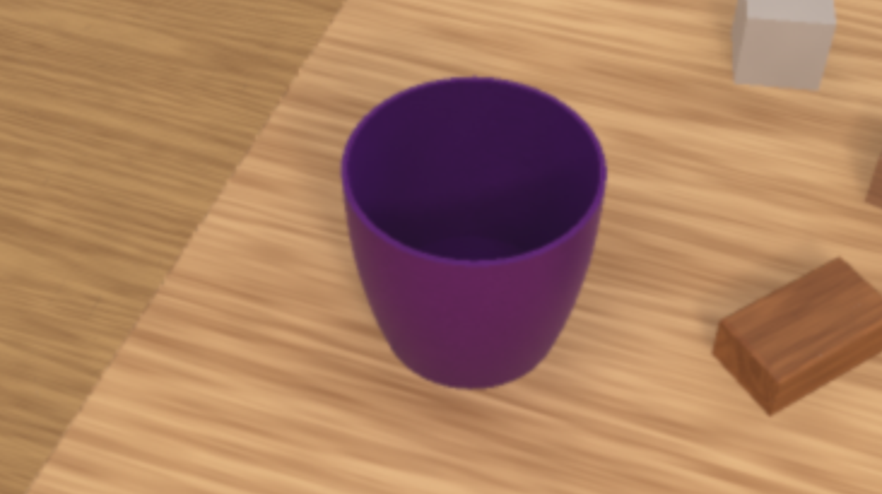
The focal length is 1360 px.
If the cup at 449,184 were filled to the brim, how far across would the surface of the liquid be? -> approx. 7.6 cm
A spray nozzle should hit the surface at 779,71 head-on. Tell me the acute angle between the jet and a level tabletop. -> approx. 0 degrees
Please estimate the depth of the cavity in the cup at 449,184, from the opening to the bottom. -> approx. 6.6 cm
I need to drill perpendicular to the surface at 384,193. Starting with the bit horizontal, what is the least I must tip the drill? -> approx. 7 degrees
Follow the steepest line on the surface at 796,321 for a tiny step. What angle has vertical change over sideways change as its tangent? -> approx. 0 degrees
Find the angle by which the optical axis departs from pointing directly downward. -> approx. 41 degrees
